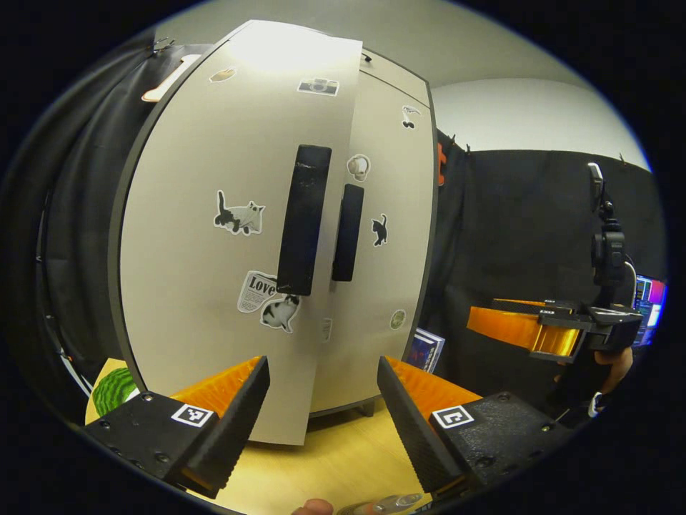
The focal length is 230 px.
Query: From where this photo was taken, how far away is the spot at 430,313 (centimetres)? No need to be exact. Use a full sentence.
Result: From the lens, the spot at 430,313 is about 98 centimetres away.
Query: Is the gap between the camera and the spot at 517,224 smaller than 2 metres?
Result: yes
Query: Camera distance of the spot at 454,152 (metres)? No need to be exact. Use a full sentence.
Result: From the lens, the spot at 454,152 is about 0.93 metres away.
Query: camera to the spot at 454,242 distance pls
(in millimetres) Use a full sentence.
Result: Along the camera's viewing axis, the spot at 454,242 is 974 millimetres out.
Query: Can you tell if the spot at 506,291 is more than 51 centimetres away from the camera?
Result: yes
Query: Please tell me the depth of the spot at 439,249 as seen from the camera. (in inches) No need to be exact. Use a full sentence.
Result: The spot at 439,249 appears at a camera distance of 36 inches.
